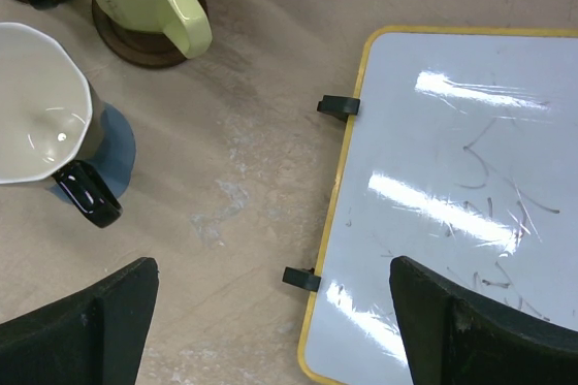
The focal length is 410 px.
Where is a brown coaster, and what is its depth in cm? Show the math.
Pixel: (141, 50)
Endpoints: (94, 21), (177, 64)
Apparent size = √((177 - 94)² + (64 - 21)²) = 93 px
Real size ≈ 7.1 cm
Depth = focal length · real size / apparent size = 410 · 7.1 / 93 = 31.3 cm
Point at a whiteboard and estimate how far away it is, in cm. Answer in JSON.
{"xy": [472, 171], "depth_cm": 30.3}
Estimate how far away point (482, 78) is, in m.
0.306
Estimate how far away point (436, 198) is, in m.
0.310
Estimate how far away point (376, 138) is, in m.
0.330
